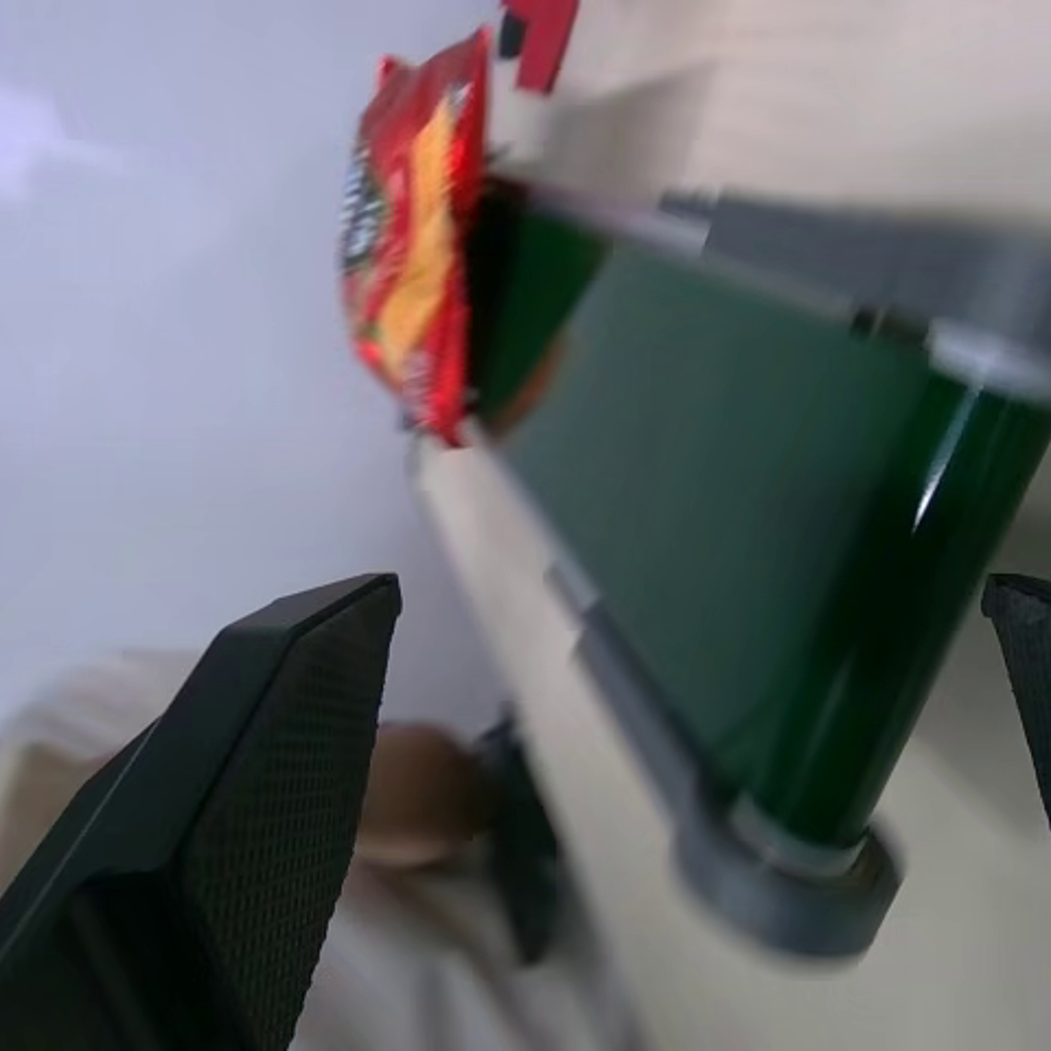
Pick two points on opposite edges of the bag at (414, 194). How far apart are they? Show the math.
Actual size ≈ 13.8 cm
Endpoints: (398, 402), (425, 61)
Apparent size = √((425 − 398)² + (402 − 61)²) = 342 px
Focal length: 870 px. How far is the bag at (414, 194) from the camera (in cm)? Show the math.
Depth = focal length × actual size ÷ apparent size = 870 × 13.8 ÷ 342 = 35.1 cm
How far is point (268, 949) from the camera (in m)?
0.066
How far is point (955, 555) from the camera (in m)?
0.107
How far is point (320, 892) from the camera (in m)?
0.076
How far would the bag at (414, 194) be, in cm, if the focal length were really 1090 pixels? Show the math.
Depth = focal length × actual size ÷ apparent size = 1090 × 13.8 ÷ 342 = 44.0 cm
